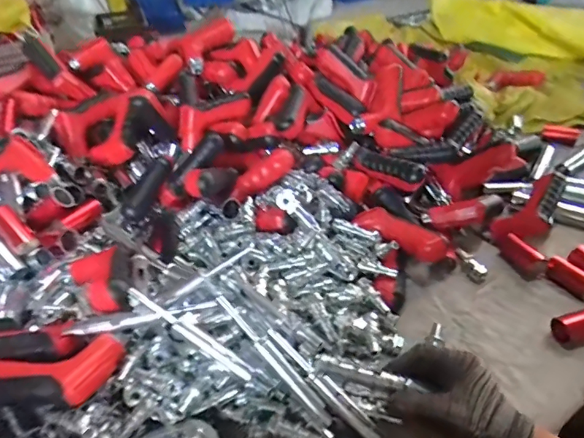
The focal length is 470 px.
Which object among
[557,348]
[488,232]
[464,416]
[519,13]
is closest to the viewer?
[464,416]

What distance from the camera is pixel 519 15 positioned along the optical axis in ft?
4.042

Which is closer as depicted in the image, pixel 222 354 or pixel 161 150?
pixel 222 354

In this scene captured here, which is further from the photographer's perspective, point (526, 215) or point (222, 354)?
point (526, 215)

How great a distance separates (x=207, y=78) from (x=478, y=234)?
548 millimetres

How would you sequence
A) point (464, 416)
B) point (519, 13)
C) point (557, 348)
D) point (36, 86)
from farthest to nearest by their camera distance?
1. point (519, 13)
2. point (36, 86)
3. point (557, 348)
4. point (464, 416)

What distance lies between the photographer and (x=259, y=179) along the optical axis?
26.96 inches

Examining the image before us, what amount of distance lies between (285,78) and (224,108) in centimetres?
11.4

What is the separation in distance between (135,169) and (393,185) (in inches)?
16.40

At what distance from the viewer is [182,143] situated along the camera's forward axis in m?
0.754

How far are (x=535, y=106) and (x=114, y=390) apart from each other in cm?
106.0

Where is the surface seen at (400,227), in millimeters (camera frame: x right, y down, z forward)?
(143, 11, 610)

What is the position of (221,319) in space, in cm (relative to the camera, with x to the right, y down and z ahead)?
(-7.2, 10.3, 47.5)

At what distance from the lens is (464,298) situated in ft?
1.889

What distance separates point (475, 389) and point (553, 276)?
27.1 cm

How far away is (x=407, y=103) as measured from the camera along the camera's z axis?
79.3 cm

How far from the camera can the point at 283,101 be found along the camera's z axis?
0.767m

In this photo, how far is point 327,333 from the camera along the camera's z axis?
1.569 feet

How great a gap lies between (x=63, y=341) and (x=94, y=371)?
0.212 ft

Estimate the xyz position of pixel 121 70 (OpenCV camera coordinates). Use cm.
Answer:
(-30.3, -26.3, 82.6)

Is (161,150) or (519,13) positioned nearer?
(161,150)

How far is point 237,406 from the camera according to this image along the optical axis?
459mm

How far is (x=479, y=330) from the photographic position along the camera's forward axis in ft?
1.738
